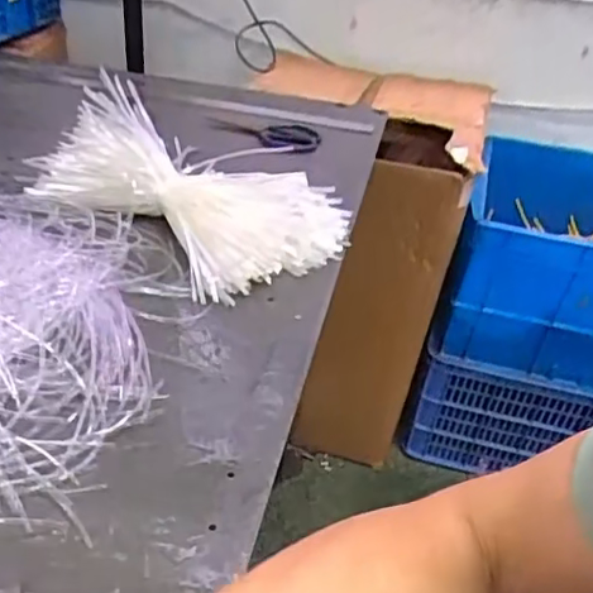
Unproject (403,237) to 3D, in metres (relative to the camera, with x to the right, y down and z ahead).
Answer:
(0.185, -0.097, 1.338)

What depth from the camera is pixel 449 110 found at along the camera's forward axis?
1520 mm

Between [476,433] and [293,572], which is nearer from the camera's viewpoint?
[293,572]

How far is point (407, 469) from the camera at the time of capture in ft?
5.502

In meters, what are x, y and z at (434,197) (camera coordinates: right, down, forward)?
(0.227, -0.158, 1.295)

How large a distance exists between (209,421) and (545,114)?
3.862 feet

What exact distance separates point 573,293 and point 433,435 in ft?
1.442

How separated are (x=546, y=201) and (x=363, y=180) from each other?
1.859 ft

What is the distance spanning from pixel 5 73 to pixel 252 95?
1.530 feet

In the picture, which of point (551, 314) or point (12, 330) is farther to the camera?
point (551, 314)

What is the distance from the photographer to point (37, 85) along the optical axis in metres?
1.378

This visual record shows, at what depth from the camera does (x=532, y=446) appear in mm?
1600

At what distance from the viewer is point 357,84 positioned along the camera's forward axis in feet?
5.228

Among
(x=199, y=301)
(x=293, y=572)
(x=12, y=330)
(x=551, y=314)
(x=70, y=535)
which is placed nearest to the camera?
(x=293, y=572)

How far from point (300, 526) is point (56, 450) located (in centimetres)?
101.5

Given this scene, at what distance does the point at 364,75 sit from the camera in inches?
64.20

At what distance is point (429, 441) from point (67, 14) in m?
1.294

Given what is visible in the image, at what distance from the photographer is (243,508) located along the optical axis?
0.603m

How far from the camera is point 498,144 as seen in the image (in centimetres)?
156.8

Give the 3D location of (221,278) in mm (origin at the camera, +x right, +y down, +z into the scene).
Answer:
(-87, -18, 840)

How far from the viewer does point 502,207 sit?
1.638 m

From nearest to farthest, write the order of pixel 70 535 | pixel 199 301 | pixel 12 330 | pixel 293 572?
pixel 293 572, pixel 70 535, pixel 12 330, pixel 199 301

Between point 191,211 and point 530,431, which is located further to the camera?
point 530,431
